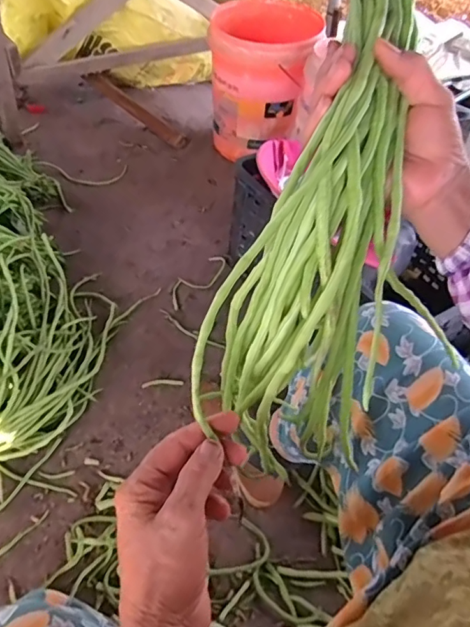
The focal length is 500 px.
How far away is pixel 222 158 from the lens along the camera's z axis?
1.427m

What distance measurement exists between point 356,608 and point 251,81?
1.170 metres

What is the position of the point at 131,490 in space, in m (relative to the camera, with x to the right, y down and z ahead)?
(-0.062, 0.105, 0.304)

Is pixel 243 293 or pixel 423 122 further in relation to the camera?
pixel 243 293

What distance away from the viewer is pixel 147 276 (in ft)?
3.633

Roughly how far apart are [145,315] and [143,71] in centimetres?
101.0

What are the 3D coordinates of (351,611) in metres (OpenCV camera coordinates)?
(0.089, 0.228, 0.405)

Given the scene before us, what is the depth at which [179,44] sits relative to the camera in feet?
5.071

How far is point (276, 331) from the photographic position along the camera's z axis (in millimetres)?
355

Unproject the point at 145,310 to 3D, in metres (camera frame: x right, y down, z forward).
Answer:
(-0.190, -0.009, 1.040)

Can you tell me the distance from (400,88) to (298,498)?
2.146 ft

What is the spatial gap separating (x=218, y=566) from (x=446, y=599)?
1.571 ft

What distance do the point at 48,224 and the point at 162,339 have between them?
16.35 inches

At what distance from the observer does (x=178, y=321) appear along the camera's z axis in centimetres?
103.2

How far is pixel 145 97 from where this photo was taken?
158.2 centimetres

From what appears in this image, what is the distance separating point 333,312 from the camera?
0.329 meters

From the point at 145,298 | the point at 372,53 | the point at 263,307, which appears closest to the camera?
the point at 372,53

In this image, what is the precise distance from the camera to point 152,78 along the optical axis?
1.650 m

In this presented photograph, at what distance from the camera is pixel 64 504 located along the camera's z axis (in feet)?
2.519

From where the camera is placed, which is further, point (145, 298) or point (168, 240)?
point (168, 240)

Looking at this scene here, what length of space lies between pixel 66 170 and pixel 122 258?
1.359ft

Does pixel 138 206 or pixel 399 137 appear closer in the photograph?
pixel 399 137

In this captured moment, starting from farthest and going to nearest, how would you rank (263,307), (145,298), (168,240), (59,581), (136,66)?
(136,66)
(168,240)
(145,298)
(59,581)
(263,307)
